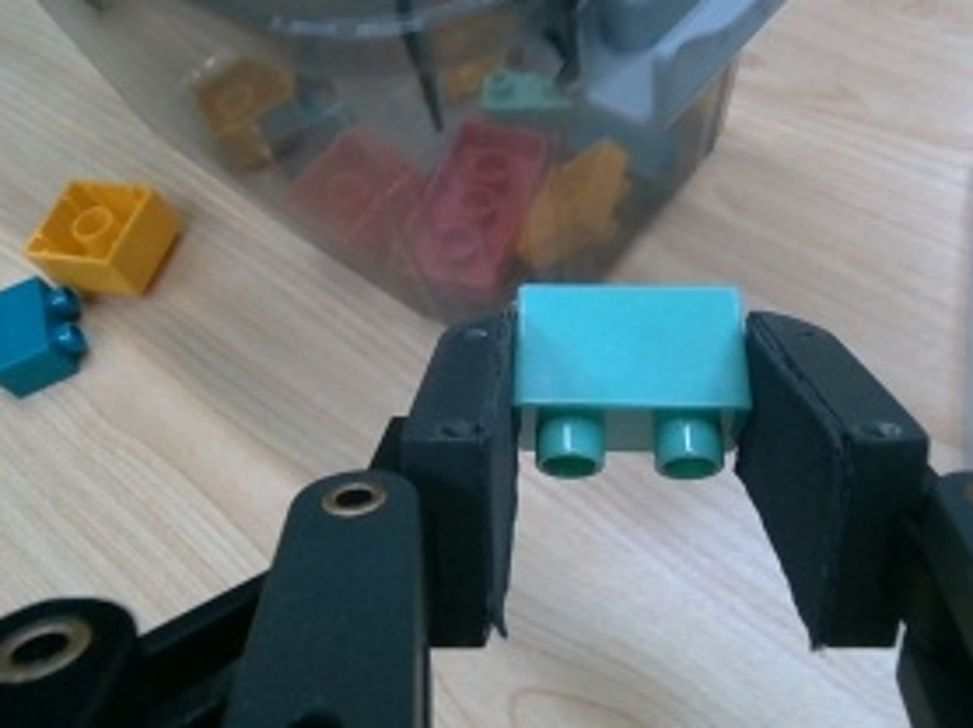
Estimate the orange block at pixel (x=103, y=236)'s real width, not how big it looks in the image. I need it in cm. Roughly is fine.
4
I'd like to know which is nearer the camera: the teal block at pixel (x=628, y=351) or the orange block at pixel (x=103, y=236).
teal block
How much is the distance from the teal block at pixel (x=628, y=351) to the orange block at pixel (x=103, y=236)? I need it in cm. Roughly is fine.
21
